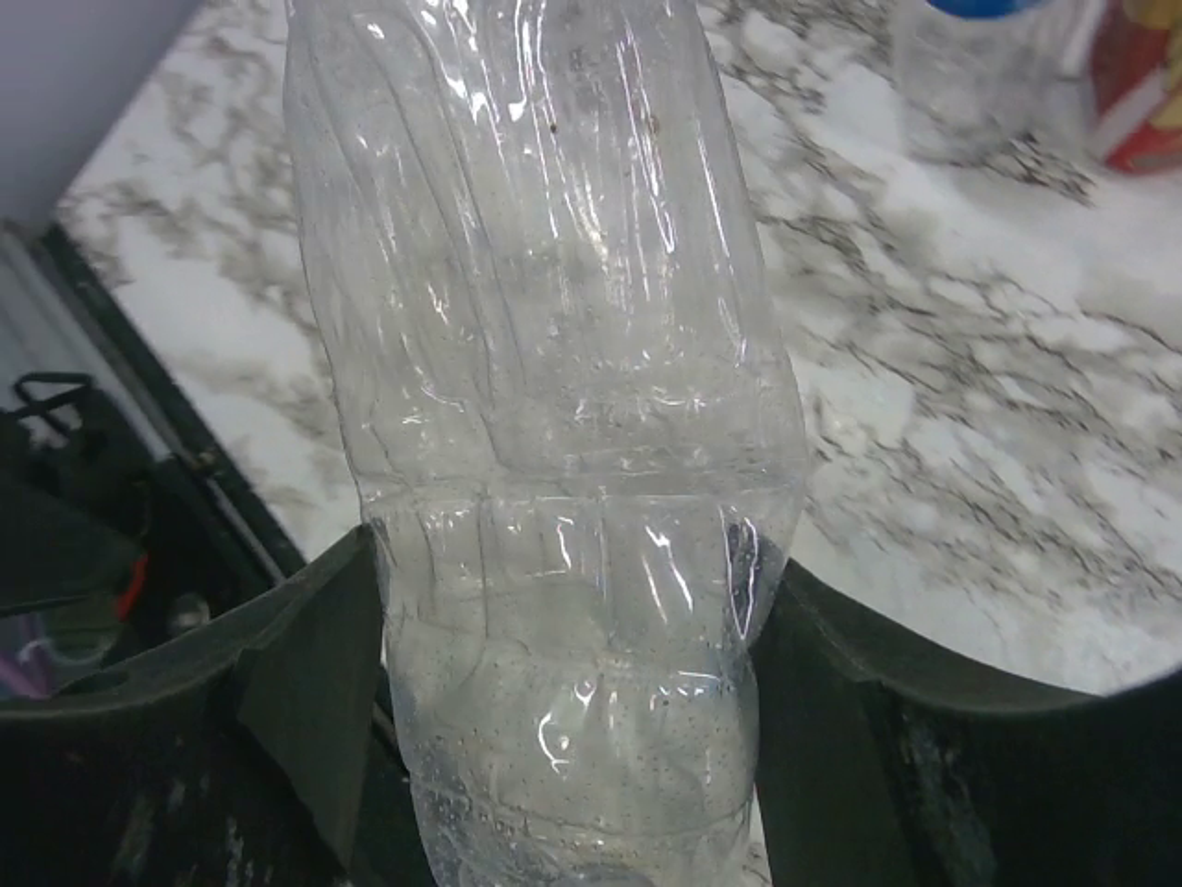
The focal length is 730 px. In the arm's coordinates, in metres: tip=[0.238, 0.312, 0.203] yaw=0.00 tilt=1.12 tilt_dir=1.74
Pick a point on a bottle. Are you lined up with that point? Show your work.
Bottle: pixel (974, 60)
Going straight down, the gripper lands at: (732, 577)
Error right in the picture ~ 0.108 m
Error up in the picture ~ 0.169 m
Picture right, in the arm's axes = (cos(yaw), sin(yaw)) = (cos(0.00), sin(0.00)) = (1.000, 0.000)
Picture up, in the arm's axes = (-sin(yaw), cos(yaw)) = (0.000, 1.000)
Move = error right * picture right + error up * picture up = 0.108 * (1.000, 0.000) + 0.169 * (0.000, 1.000) = (0.108, 0.169) m
Goal = tip + move = (0.238, 0.312) + (0.108, 0.169) = (0.346, 0.481) m
Distance to move = sqrt(0.108**2 + 0.169**2) = 0.201 m
Lined up (within 0.02 m)? 0.201 >= 0.02, so no
